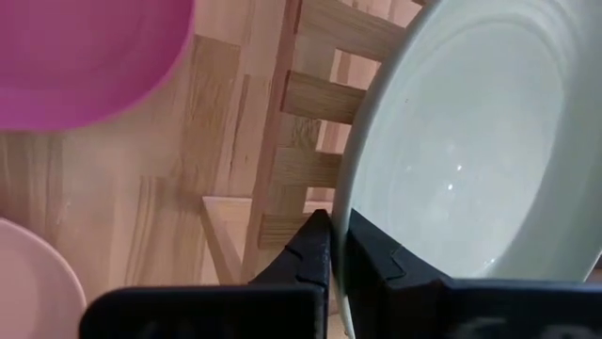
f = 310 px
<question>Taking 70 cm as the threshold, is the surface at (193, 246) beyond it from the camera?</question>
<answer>no</answer>
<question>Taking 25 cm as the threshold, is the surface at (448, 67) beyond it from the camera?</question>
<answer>no</answer>
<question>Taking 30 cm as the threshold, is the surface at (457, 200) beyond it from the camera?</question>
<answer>no</answer>
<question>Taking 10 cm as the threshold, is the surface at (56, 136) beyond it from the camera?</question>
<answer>yes</answer>
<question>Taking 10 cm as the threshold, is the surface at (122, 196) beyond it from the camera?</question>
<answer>yes</answer>
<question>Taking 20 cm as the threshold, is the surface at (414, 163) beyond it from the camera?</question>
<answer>no</answer>
